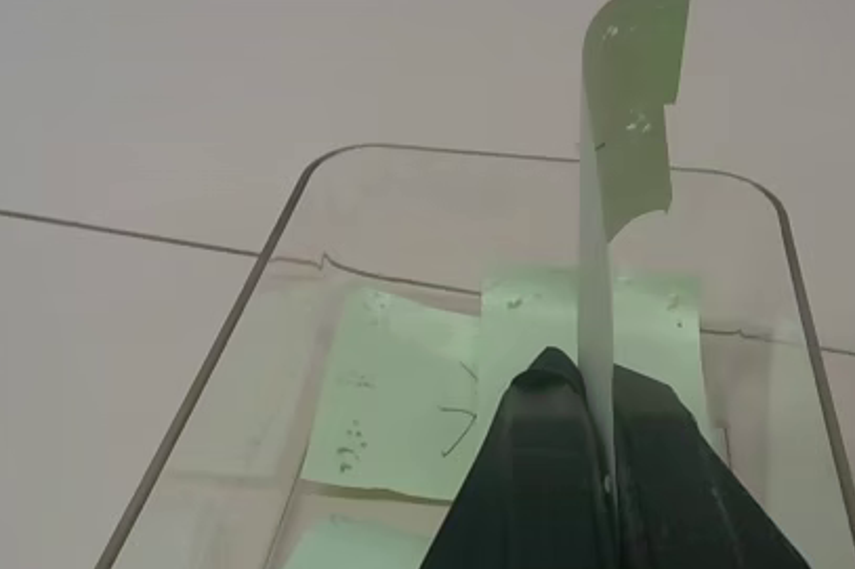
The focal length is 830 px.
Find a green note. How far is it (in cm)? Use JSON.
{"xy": [393, 427], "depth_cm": 17.9}
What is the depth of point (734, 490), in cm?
6.9
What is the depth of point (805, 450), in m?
0.191
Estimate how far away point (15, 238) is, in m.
0.248
